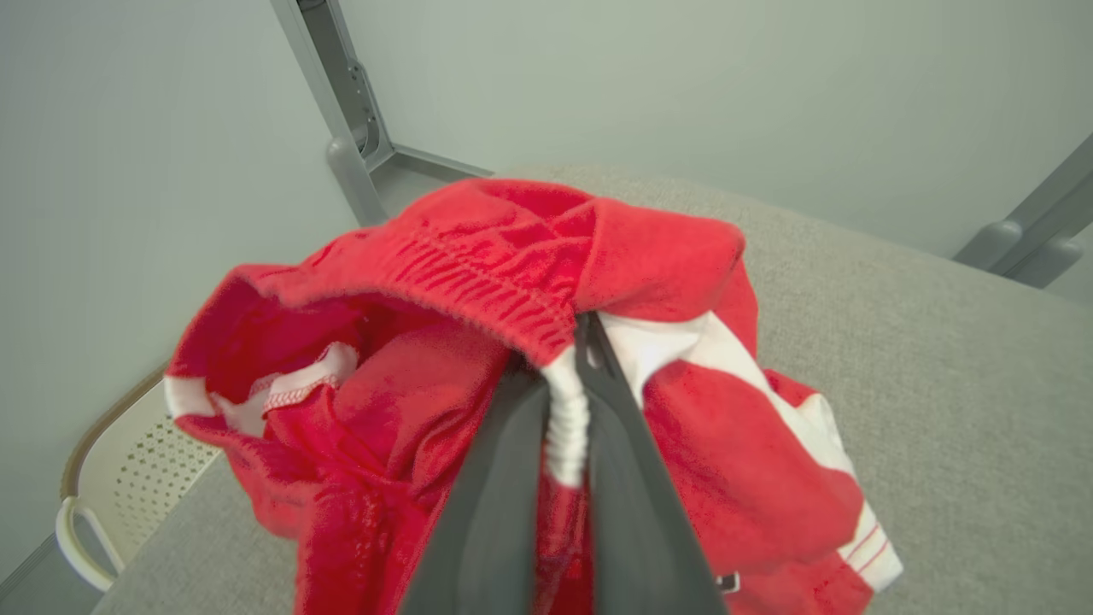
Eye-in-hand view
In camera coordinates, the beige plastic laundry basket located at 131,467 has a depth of 43.4 cm.
